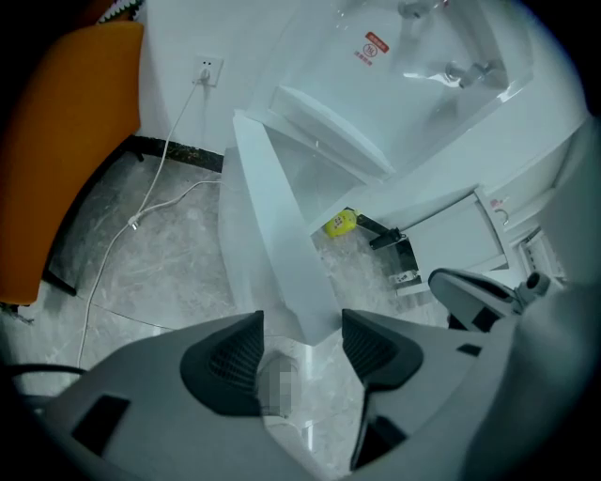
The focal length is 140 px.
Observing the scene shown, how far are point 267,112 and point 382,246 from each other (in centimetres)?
96.2

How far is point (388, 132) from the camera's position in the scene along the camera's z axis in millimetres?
184

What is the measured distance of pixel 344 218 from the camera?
0.643 m

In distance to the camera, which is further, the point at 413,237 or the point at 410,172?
the point at 413,237

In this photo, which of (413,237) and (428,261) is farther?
(413,237)

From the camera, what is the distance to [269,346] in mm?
381

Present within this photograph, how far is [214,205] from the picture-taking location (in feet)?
1.560

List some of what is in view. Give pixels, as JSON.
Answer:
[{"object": "cabinet door", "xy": [273, 245]}]

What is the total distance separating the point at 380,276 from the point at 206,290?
3.100 ft

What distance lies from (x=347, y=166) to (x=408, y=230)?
3.280 ft

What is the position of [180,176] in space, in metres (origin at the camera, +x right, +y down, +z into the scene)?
(-0.482, -0.263, 0.437)

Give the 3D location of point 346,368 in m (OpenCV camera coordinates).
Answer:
(0.190, 0.536, 0.460)

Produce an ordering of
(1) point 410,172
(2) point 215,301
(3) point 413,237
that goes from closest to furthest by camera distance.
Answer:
(1) point 410,172 < (2) point 215,301 < (3) point 413,237

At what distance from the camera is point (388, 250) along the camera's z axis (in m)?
1.049

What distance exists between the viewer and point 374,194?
68.2cm

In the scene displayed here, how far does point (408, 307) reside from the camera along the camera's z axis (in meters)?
0.914

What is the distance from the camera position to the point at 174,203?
1.292 ft

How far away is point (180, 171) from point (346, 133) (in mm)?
643
